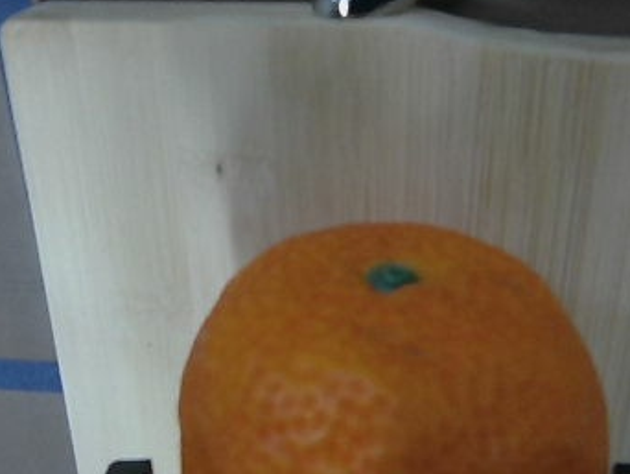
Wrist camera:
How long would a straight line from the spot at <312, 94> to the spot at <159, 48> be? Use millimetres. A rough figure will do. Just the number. 31
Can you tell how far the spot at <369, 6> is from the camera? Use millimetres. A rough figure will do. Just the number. 156
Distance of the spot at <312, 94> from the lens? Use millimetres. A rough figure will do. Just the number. 162
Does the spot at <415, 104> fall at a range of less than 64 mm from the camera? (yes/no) no
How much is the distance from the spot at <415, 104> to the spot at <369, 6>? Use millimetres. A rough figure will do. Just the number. 20
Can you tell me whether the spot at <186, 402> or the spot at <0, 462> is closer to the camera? spot at <186, 402>
